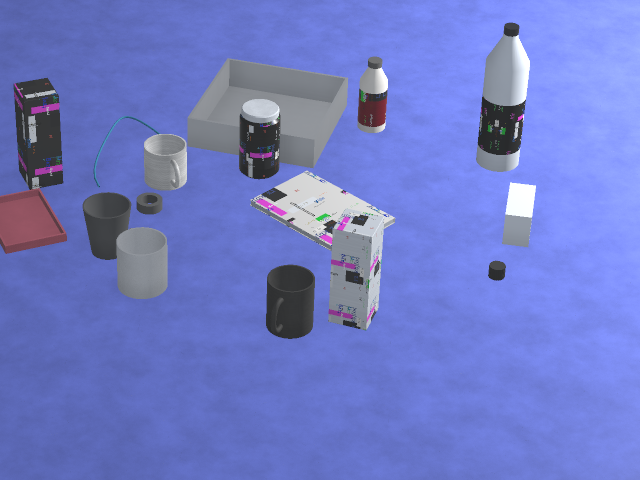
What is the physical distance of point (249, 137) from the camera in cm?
356.0

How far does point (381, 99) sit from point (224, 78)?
1.195ft

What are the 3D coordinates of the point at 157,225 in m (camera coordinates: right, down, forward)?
(-0.314, -0.028, 3.463)

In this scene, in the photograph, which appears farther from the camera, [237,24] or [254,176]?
[237,24]

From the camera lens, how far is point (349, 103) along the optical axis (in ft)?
12.75

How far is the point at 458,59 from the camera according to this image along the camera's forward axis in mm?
4073

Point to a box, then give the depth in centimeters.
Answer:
[38, 133], 348.9 centimeters

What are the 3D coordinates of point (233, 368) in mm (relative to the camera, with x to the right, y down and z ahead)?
(-150, 222, 3102)

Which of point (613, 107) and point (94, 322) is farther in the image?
point (613, 107)

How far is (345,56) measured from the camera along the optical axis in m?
4.07

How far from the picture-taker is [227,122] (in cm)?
379.3

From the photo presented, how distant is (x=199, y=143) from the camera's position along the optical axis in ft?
12.14

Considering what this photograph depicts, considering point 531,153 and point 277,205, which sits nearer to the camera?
point 277,205

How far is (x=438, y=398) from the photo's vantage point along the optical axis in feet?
10.02

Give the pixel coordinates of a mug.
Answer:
[290, 301]

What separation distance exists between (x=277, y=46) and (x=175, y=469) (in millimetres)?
1465

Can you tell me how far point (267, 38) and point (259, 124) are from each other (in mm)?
627

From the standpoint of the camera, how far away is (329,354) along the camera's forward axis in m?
3.15

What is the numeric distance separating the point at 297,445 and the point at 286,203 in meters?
0.71
